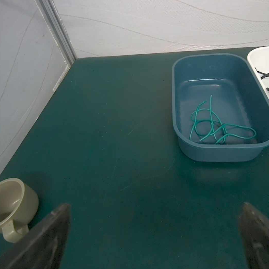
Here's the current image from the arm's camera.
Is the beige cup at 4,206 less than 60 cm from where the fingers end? yes
